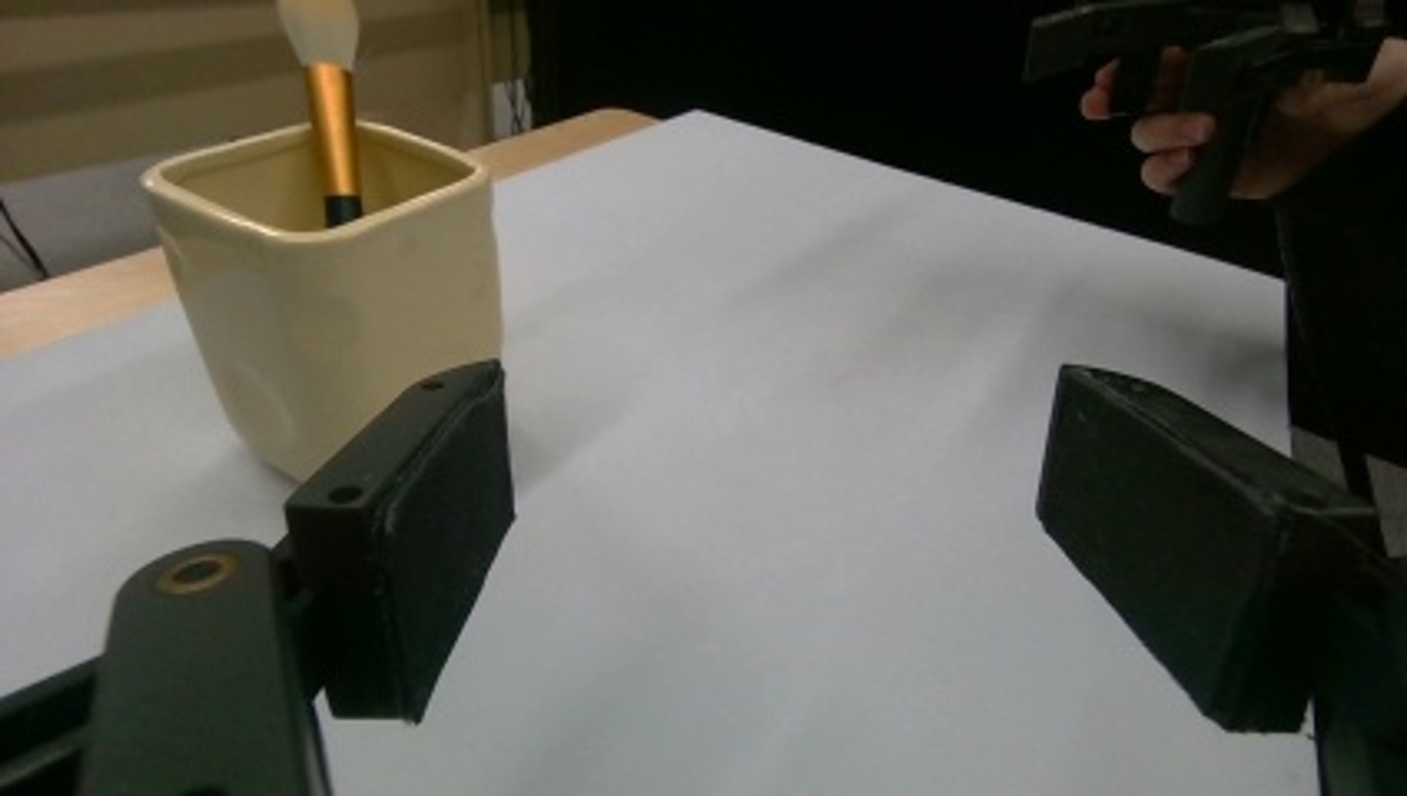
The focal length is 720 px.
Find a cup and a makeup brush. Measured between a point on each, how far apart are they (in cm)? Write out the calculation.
Cup: at (333, 313), depth ≈ 20.9 cm
Makeup brush: at (330, 91), depth ≈ 25.2 cm
Offset across the image ≈ 8.7 cm
Depth offset = 25.2 − 20.9 = 4.3 cm
Total distance = √(offset across the image² + depth offset²) = √(8.7² + 4.3²) = 9.7 cm
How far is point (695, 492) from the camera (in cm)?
29.1
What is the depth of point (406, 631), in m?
0.07
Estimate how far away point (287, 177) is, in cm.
25.8
